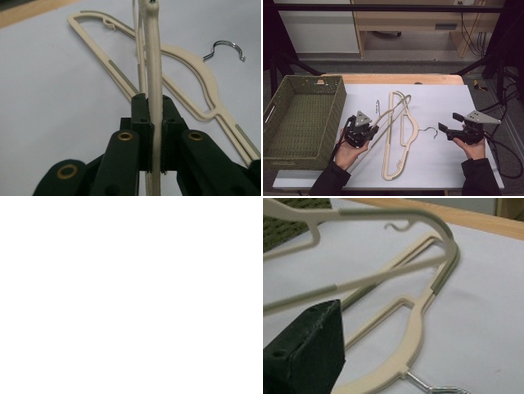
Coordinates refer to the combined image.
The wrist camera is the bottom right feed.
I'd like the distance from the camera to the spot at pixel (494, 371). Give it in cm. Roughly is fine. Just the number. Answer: 24
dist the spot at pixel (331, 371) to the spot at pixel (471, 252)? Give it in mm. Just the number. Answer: 336
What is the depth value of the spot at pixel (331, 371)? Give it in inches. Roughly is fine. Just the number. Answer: 3
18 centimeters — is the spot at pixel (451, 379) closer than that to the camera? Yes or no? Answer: No
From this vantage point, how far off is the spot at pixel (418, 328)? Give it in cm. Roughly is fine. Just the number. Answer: 29
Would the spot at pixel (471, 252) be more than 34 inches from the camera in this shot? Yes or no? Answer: No
